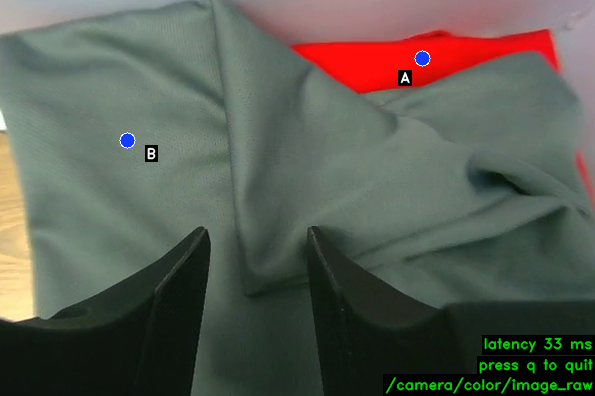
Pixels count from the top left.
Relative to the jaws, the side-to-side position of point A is 3.2 inches to the right.
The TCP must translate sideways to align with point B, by 2.1 inches to the left.
